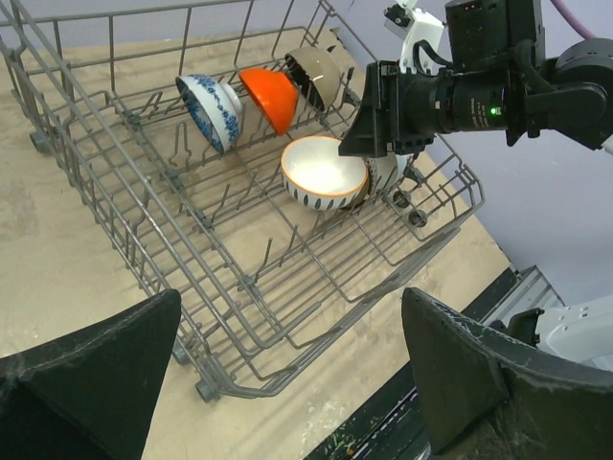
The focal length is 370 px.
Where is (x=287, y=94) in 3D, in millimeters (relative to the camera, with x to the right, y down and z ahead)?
(-35, -204, 548)

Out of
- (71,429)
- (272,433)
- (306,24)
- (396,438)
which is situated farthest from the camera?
(306,24)

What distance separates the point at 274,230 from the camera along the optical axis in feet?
1.898

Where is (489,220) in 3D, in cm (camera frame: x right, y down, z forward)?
(39.7, -2.7, 82.4)

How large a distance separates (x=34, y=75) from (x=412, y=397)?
731 millimetres

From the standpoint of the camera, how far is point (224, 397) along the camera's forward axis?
0.452m

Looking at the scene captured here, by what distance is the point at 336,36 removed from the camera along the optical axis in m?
0.926

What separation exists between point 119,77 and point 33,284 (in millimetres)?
353

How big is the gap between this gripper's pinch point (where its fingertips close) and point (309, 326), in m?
0.403

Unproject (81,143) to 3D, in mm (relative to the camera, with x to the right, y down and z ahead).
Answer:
(-325, -127, 522)

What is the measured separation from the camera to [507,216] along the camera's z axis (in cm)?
79.1

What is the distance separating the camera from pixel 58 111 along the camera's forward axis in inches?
20.89

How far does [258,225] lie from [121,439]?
47.6cm

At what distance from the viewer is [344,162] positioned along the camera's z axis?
497mm

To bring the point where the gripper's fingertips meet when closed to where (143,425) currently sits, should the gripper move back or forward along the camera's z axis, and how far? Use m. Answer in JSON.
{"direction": "back", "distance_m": 0.035}

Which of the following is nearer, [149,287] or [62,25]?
[149,287]

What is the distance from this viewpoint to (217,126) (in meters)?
0.485

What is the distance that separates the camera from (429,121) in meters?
0.374

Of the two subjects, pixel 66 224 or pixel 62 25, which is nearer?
pixel 66 224

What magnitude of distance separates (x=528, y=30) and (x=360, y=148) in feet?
0.663

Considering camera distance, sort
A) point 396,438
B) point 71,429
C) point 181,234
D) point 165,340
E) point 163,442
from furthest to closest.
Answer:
1. point 396,438
2. point 163,442
3. point 181,234
4. point 165,340
5. point 71,429

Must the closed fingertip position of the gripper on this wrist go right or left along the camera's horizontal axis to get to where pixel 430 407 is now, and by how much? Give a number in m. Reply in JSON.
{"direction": "right", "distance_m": 0.045}

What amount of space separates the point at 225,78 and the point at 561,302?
2.669 feet

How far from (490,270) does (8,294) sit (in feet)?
2.533

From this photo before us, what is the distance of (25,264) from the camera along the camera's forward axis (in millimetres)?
430

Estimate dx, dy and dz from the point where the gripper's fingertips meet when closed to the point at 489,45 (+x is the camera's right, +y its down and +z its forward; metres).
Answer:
(0.158, -0.182, 0.161)

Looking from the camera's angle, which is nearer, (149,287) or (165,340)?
(165,340)
